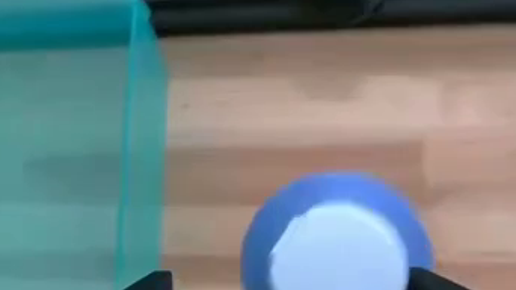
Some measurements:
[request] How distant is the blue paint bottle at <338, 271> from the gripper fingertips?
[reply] 1.5 centimetres
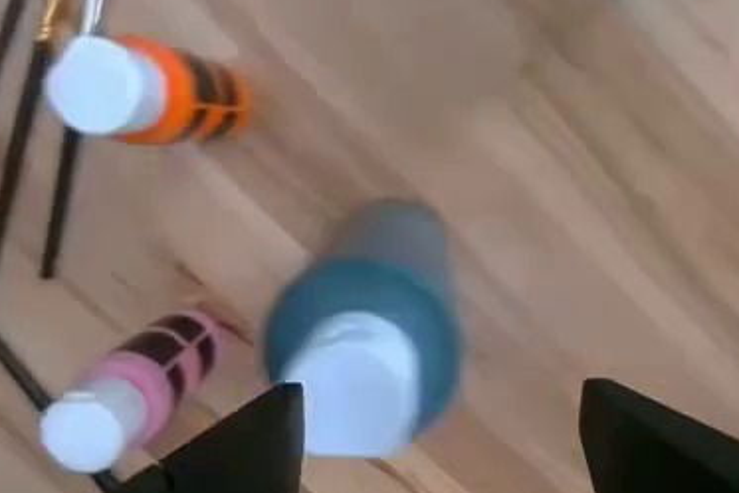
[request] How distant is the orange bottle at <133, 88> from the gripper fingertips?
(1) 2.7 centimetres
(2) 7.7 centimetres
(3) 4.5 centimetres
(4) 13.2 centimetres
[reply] (4)
